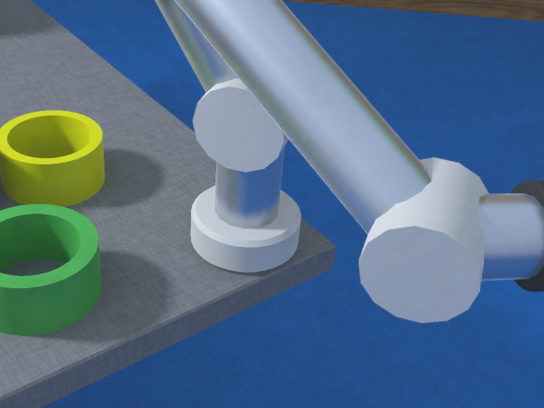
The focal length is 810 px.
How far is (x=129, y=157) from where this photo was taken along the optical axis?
32.11 inches

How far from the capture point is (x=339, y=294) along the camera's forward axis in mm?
1721

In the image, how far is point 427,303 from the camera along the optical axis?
0.49 meters

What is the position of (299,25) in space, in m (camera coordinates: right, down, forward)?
(0.019, -0.118, 0.534)

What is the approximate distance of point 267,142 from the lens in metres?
0.61

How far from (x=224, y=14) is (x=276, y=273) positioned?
0.816ft

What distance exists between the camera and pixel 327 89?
510 millimetres

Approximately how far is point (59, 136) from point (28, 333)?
9.77 inches

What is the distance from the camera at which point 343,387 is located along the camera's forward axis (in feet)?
4.96

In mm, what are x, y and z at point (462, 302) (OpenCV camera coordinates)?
(114, 59, 482)

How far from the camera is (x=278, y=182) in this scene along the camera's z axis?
0.67 m

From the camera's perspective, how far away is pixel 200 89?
94.96 inches

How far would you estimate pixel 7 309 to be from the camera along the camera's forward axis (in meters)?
0.59

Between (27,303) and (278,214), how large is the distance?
223 mm

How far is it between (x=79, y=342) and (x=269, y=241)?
6.80 inches

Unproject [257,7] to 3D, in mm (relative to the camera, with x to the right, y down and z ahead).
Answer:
(-9, -128, 525)

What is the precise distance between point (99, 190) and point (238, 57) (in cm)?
28.8
